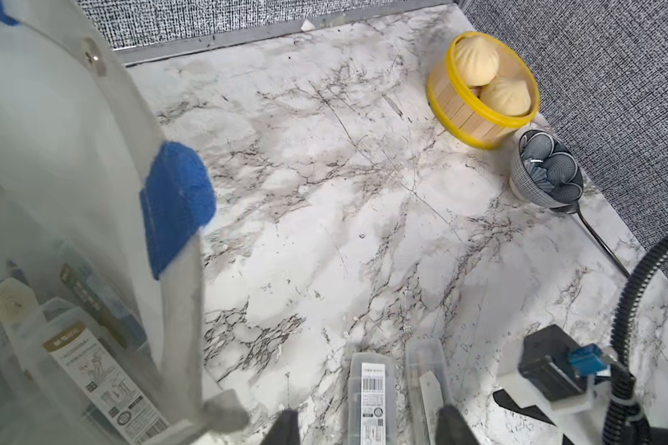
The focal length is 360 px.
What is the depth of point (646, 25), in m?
0.560
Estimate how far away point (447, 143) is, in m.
0.528
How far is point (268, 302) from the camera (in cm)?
34.4
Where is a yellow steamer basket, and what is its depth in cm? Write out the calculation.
Location: (475, 124)
Edges: (445, 55), (518, 128)
Span in the image = √((518 - 445)² + (128 - 55)²) = 103 px
Actual span ≈ 14.1 cm
Depth = focal length · actual span / span in the image = 360 · 14.1 / 103 = 49.3 cm
